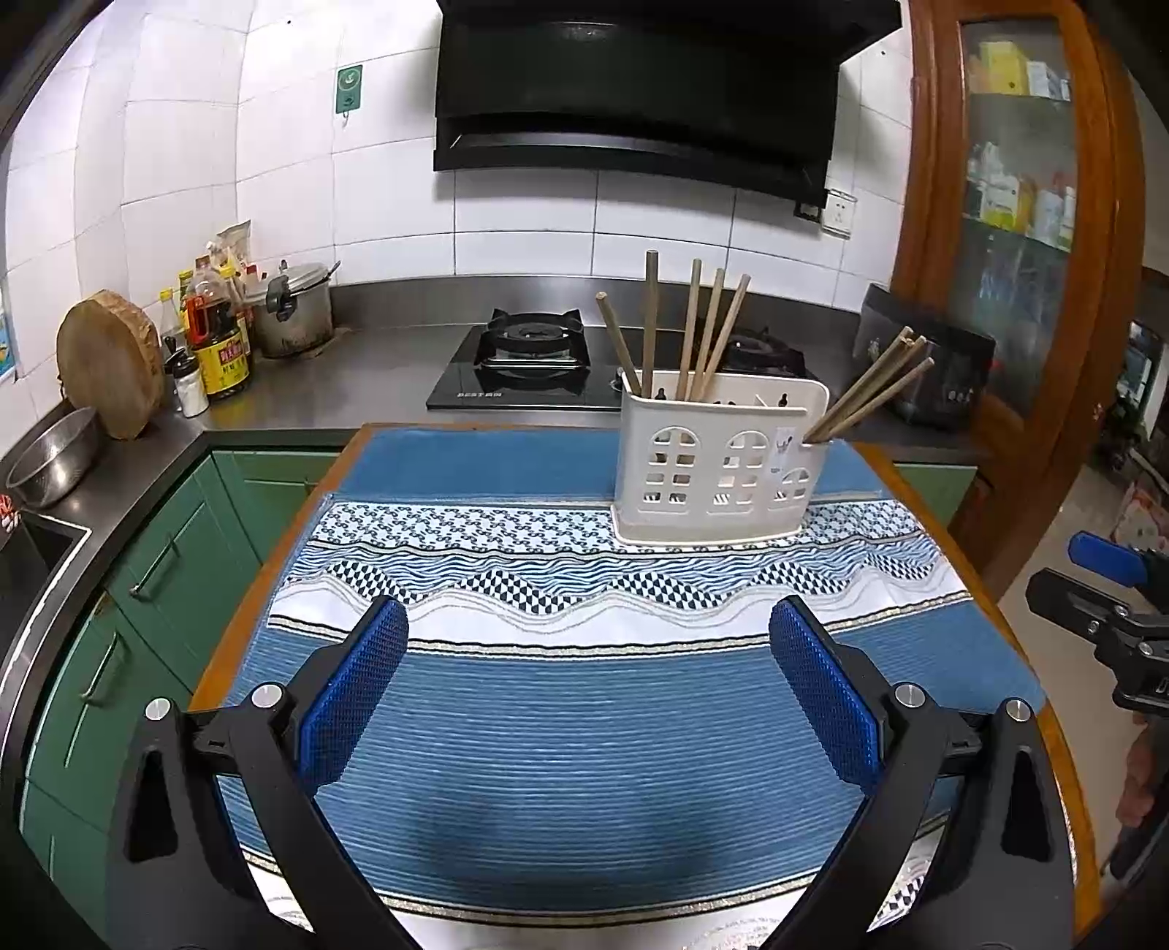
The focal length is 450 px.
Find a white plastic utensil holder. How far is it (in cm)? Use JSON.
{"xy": [720, 468], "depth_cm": 36.0}
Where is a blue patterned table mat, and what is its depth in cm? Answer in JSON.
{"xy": [585, 717], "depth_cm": 26.4}
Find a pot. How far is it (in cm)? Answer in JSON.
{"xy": [296, 308], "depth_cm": 78.8}
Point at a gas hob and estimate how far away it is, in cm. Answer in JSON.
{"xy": [527, 366], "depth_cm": 78.6}
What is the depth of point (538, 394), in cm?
70.9
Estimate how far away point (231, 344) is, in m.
0.655
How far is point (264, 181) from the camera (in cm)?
75.7
